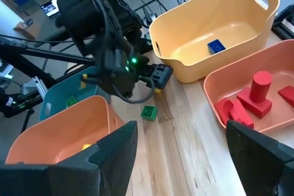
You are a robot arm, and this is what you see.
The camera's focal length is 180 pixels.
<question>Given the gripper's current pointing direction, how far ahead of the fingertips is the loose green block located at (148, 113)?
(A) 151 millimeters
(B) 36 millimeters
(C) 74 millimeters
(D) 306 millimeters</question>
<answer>D</answer>
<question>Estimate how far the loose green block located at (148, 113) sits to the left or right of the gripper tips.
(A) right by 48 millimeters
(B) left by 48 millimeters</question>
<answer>B</answer>
